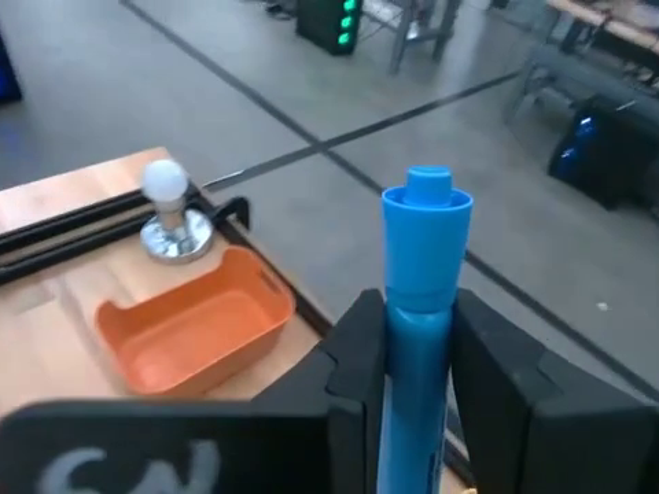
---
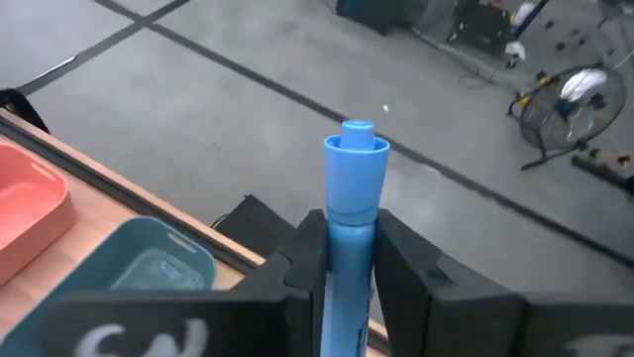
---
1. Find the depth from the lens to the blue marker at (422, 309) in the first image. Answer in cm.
9
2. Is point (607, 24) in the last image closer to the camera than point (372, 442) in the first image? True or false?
false
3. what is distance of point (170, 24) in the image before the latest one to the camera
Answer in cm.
358
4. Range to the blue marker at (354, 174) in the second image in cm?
9
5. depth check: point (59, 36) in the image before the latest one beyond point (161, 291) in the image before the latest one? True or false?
true
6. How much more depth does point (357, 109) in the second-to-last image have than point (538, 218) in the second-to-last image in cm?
60
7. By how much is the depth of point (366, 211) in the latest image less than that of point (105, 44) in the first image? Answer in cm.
306
